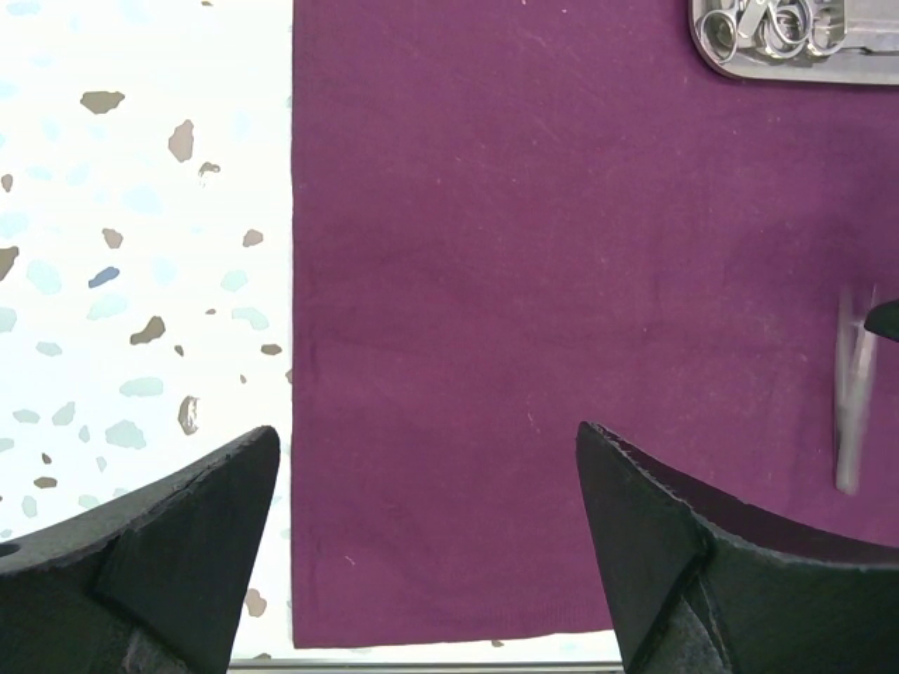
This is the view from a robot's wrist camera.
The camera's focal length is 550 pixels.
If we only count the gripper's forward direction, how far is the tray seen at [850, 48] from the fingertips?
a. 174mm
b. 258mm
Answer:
b.
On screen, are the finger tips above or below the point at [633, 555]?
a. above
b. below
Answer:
a.
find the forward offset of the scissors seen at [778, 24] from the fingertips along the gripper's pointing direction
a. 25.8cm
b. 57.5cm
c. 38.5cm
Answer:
a.
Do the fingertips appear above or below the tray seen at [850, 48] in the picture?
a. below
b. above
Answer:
a.
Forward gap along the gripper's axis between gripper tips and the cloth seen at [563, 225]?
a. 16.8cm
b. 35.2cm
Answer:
a.
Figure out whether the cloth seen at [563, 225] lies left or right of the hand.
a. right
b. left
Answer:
a.
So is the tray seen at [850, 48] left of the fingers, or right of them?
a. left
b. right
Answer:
b.
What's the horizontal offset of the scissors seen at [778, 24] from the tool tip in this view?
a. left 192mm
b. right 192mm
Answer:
b.
